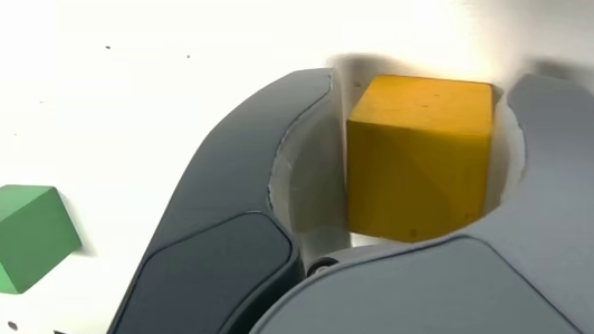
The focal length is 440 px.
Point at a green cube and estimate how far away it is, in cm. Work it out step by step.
Location: (26, 236)
Edge pixels: (34, 185), (34, 284)
Apparent span = 284 − 185 = 99 px
Physical span ≈ 5.1 cm
Distance = focal length × physical span / apparent span = 440 × 5.1 / 99 = 22.7 cm
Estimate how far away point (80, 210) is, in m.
0.241
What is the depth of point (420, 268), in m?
0.062
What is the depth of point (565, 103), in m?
0.094
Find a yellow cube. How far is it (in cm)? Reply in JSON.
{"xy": [419, 155], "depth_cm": 12.3}
